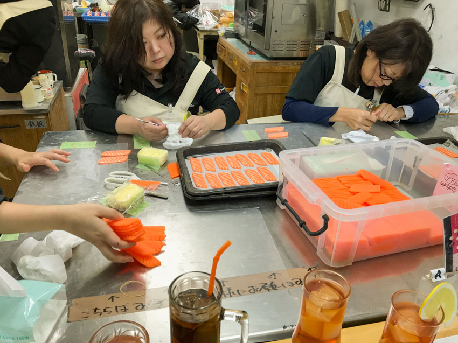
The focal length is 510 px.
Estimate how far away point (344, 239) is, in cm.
116.5
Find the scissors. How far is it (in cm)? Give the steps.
Pixel: (122, 178)
Edge pixels: (103, 180), (167, 183)
Size in the image = sqrt((167 - 103)**2 + (183 - 180)**2) = 64 px
True size ~ 18.6 cm
Depth = focal length * true size / size in the image = 510 * 18.6 / 64 = 148.2 cm
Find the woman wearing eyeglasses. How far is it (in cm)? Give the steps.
Pixel: (366, 80)
Edge pixels: (283, 107), (430, 58)
Size in the image = sqrt((430 - 283)**2 + (107 - 58)**2) = 155 px
True size ~ 61.8 cm
Depth = focal length * true size / size in the image = 510 * 61.8 / 155 = 203.3 cm
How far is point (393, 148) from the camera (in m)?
1.47
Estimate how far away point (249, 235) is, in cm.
128.0
